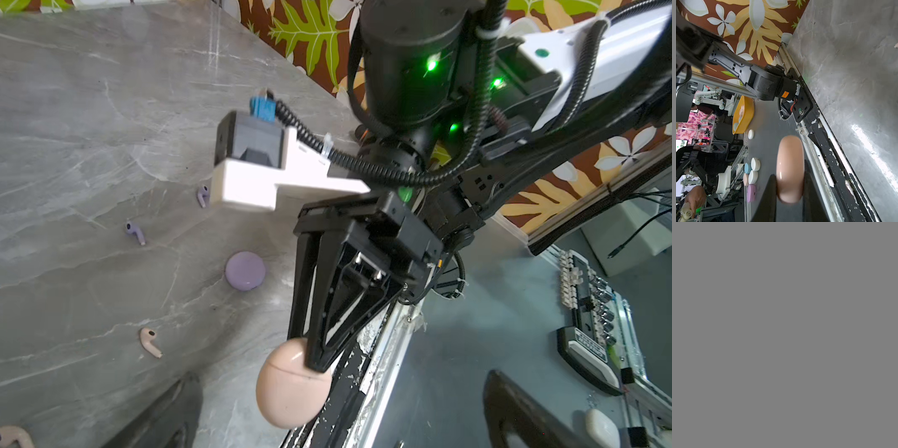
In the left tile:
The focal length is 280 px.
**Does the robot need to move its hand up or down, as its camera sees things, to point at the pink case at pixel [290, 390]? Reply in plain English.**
Should be down.

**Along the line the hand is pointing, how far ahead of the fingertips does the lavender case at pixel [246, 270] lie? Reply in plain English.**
The lavender case at pixel [246, 270]: 240 mm.

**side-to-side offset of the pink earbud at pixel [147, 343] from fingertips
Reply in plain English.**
Looks like 203 mm left.

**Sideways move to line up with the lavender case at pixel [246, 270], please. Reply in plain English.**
About 123 mm left.

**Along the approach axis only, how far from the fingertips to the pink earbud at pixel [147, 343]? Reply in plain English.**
Close to 152 mm.

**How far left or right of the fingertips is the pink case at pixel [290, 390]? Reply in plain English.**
Roughly 31 mm left for the pink case at pixel [290, 390].

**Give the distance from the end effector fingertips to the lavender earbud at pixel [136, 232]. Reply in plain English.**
About 364 mm.

